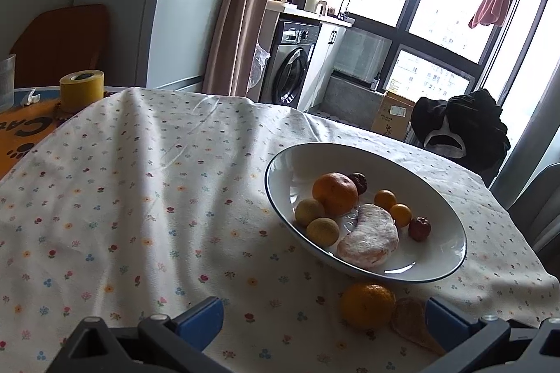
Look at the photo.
Which direction, left or right, would you tug the yellow tape roll to get it nearer the middle of the image? Answer: right
With y pointing up, when moving the mouse from the whole mandarin @ (366, 306) to the yellow tape roll, is the vertical offset positive or negative? Answer: positive
Is it untrue that the yellow tape roll is not right of the whole mandarin @ (366, 306)? Answer: no
If someone wrongly assumed the yellow tape roll and the whole mandarin @ (366, 306) were equally far from the camera, would they overestimate or underestimate how big the whole mandarin @ (366, 306) is compared with the yellow tape roll? Answer: overestimate
If both were identical tools, which would look larger to this wrist camera, the whole mandarin @ (366, 306) or the yellow tape roll? Answer: the whole mandarin
